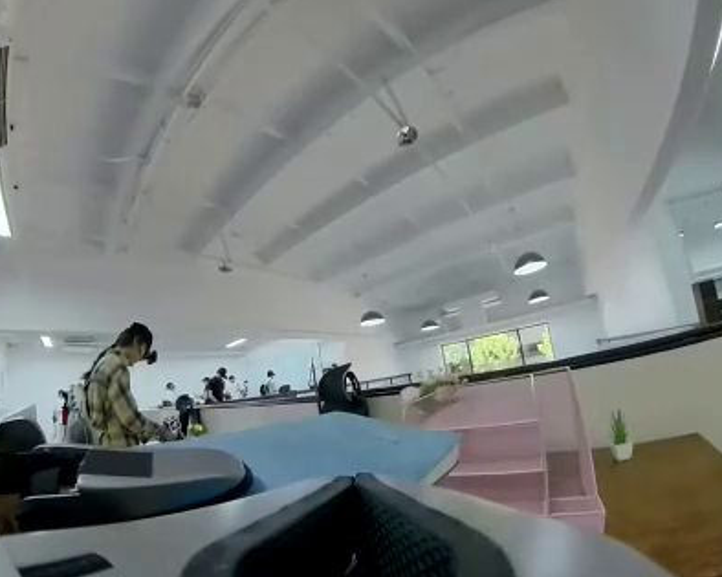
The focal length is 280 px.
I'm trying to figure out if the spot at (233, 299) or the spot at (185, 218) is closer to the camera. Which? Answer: spot at (185, 218)
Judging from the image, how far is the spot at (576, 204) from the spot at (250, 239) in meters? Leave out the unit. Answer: 5.76
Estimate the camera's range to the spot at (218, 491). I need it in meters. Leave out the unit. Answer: 0.10
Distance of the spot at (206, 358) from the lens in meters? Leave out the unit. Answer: 4.86
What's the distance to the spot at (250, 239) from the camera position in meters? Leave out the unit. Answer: 4.56
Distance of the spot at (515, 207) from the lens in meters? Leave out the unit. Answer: 4.41
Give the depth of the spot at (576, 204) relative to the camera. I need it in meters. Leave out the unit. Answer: 4.25
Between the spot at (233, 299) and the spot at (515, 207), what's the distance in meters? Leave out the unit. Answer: 5.26
